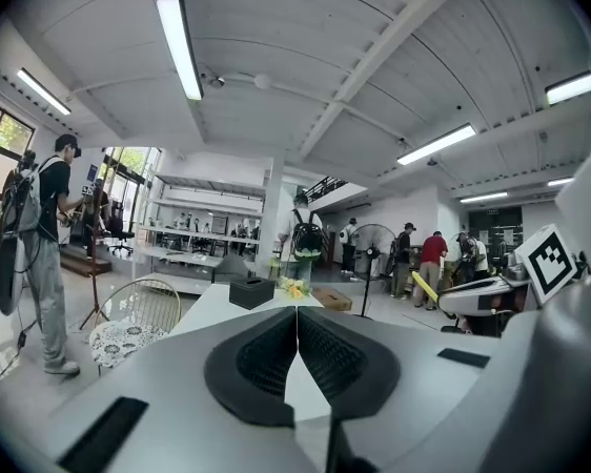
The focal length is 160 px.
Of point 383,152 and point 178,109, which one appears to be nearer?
point 178,109

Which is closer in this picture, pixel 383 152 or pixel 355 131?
pixel 355 131

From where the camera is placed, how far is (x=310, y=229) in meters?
1.718

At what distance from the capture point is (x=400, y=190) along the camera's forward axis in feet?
12.657

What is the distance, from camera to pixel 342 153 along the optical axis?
2.883 m

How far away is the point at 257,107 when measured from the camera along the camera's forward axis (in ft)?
6.165

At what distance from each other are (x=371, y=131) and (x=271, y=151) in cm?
184.8

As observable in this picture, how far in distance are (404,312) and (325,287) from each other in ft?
5.483

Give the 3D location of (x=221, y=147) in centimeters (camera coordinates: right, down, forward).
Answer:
(-142.7, -169.3, 263.3)

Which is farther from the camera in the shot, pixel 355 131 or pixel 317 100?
pixel 355 131

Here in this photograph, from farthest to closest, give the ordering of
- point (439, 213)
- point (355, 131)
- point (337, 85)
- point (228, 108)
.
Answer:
point (439, 213) > point (355, 131) > point (228, 108) > point (337, 85)

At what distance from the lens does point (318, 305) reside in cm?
77.9

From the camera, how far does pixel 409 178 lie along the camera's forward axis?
10.540 feet

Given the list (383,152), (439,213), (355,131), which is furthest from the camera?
(439,213)

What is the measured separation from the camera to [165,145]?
237.5cm

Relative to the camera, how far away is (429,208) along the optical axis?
3274mm

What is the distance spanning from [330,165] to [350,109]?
5.612 ft

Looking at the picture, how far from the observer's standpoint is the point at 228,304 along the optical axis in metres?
0.652

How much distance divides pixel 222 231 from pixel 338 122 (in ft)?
11.691

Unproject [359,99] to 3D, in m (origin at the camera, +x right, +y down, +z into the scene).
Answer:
(0.787, -1.704, 1.503)

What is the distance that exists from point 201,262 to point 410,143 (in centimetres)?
376.7

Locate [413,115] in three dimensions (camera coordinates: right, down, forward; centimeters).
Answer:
(158.2, -161.9, 148.7)

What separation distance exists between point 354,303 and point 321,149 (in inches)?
124.13
